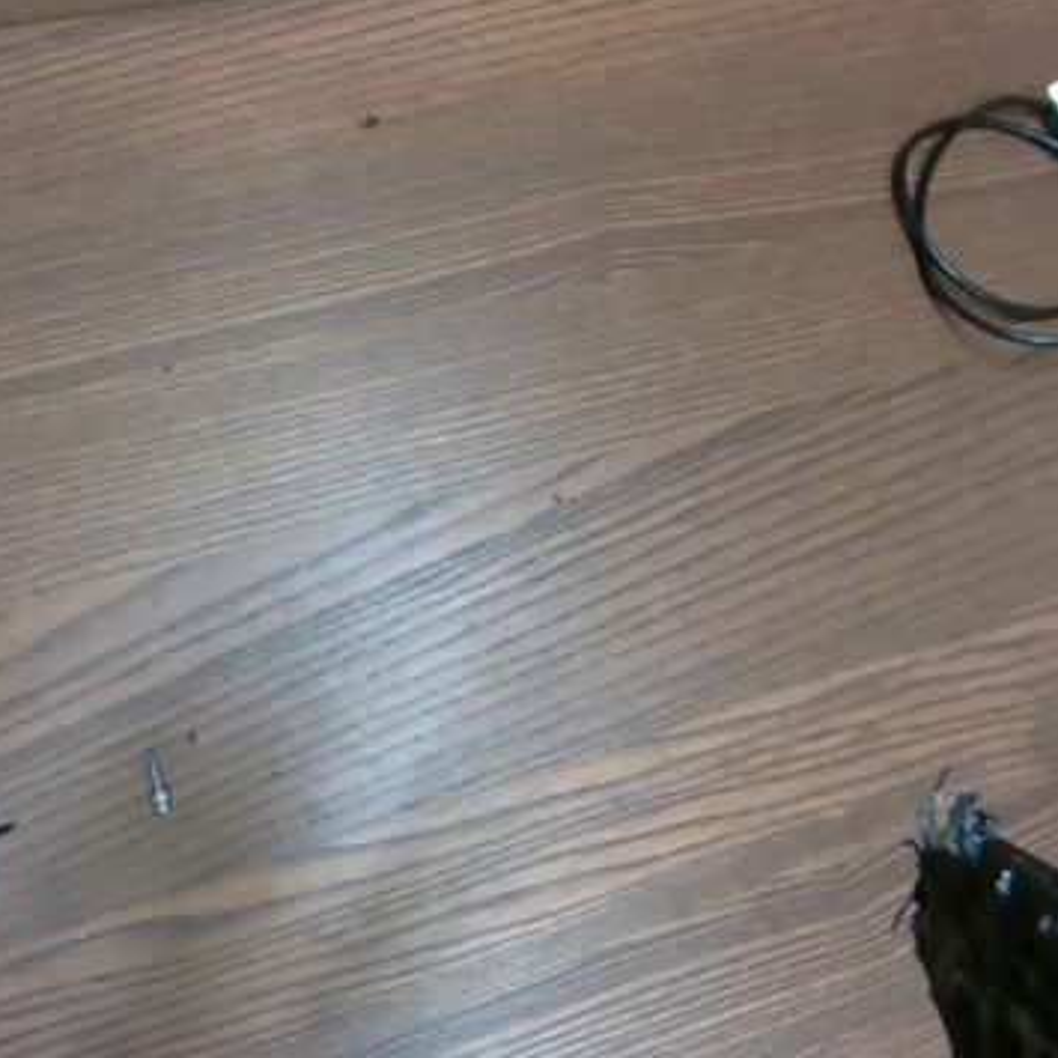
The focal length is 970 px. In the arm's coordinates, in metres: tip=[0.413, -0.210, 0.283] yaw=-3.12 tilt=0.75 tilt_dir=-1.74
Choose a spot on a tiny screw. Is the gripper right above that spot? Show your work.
Tiny screw: at (156, 782)
Spot straight below the gripper: (326, 811)
Gap right in the picture ≈ -0.064 m
Gap up in the picture ≈ 0.010 m
Picture right, in the arm's axes = (cos(yaw), sin(yaw)) = (cos(-3.12), sin(-3.12)) = (-1.000, -0.022)
Picture up, in the arm's axes = (-sin(yaw), cos(yaw)) = (0.022, -1.000)
Move = gap right × picture right + gap up × picture up = -0.064 × (-1.000, -0.022) + 0.010 × (0.022, -1.000) = (0.064, -0.009) m
Goal = tip + move = (0.413, -0.210) + (0.064, -0.009) = (0.477, -0.219) m
Distance to move = √(0.064² + (-0.009)²) = 0.065 m
Lined up (within 0.02 m)? 0.065 ≥ 0.02, so no
